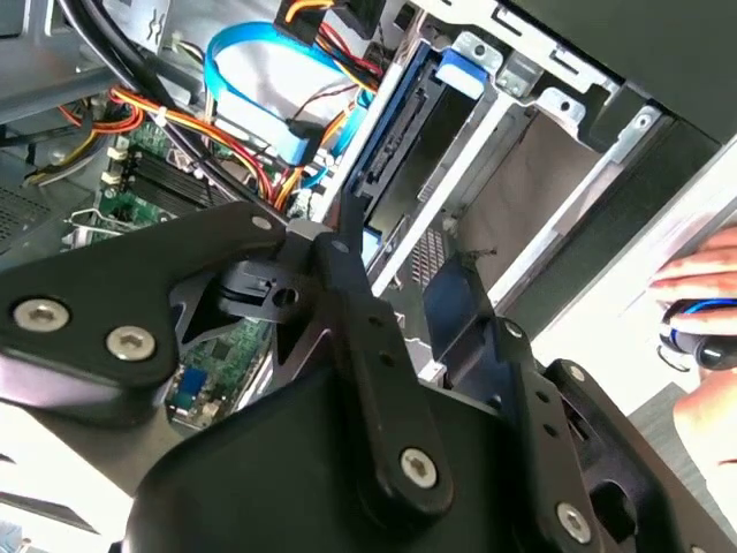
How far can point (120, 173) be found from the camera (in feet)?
1.058

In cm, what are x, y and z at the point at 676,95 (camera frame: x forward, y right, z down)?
(13.9, 9.5, -5.5)

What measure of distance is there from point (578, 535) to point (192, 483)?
5.4 cm

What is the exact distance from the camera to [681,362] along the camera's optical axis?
1.331 feet

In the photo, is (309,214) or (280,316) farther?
(309,214)

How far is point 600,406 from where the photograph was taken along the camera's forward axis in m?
0.106

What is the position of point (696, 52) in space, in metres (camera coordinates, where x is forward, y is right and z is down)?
(0.133, 0.097, -0.065)

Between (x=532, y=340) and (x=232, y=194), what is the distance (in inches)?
7.23

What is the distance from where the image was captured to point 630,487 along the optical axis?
0.091m

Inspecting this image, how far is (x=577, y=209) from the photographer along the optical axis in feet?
0.544

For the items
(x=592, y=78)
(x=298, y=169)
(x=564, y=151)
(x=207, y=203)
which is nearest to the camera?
(x=592, y=78)

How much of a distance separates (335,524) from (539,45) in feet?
0.467

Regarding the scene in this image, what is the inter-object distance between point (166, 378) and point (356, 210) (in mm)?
87

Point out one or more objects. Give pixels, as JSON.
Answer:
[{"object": "blue ribbon cable", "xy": [215, 73]}]

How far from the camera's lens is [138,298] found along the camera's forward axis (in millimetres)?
72

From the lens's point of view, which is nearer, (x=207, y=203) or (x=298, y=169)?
(x=298, y=169)

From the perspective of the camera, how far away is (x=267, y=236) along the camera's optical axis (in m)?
0.104

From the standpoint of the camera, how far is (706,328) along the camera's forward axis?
12.93 inches
